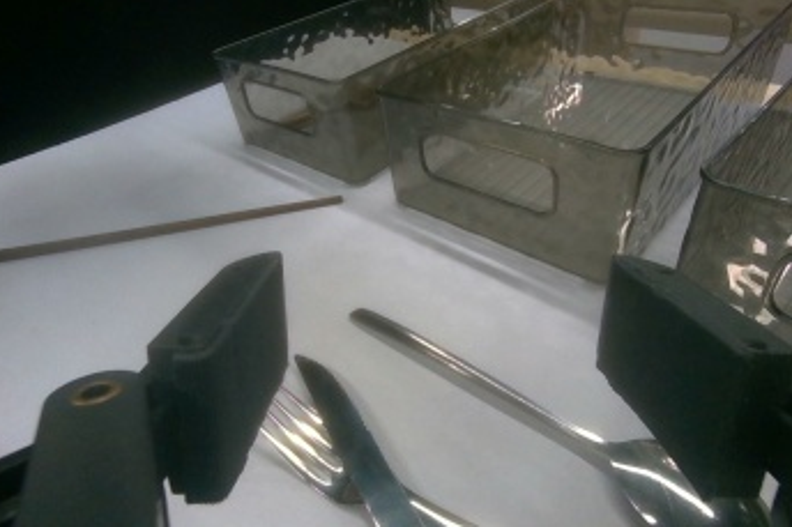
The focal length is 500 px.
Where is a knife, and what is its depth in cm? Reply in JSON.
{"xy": [371, 477], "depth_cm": 17.8}
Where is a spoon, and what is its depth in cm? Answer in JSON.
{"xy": [636, 463], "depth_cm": 18.1}
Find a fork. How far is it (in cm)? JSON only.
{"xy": [291, 429], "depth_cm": 20.8}
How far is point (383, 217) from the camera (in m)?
0.321
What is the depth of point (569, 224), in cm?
24.0
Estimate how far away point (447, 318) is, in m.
0.247
